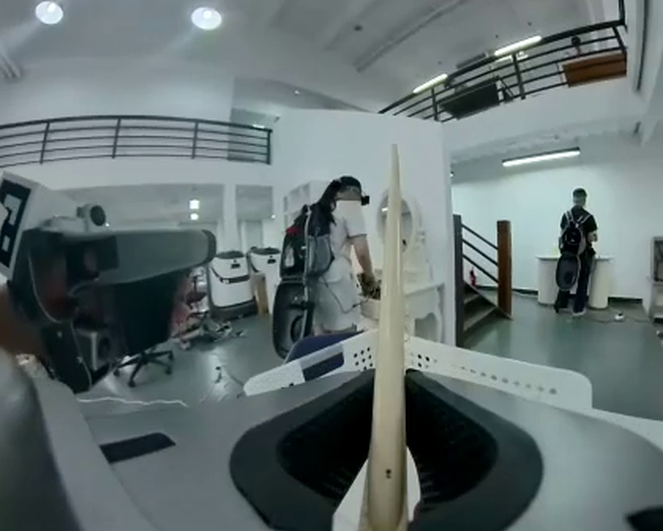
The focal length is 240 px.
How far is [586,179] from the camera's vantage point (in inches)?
82.45

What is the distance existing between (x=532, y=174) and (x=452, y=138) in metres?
1.577

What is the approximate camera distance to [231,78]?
4.318m

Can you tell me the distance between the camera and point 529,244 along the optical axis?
10.134ft

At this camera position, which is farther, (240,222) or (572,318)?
(240,222)

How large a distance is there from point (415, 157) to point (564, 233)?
235.1cm

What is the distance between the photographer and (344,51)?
15.493ft

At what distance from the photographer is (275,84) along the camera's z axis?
478.9cm

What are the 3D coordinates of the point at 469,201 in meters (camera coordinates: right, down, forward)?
(2.586, -1.229, 3.907)

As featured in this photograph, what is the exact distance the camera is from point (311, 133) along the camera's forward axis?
119.00 inches

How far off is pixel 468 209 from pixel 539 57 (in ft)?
9.431

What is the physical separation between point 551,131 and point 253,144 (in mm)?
5117

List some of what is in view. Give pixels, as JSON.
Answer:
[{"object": "hanger", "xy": [390, 361]}]

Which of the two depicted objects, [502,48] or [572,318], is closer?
[572,318]

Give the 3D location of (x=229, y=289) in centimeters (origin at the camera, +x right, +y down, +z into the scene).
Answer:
(-153.4, 36.8, 362.0)

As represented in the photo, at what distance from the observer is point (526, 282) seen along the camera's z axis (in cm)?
325.2

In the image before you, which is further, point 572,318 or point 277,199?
point 277,199

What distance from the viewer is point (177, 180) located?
156.63 inches
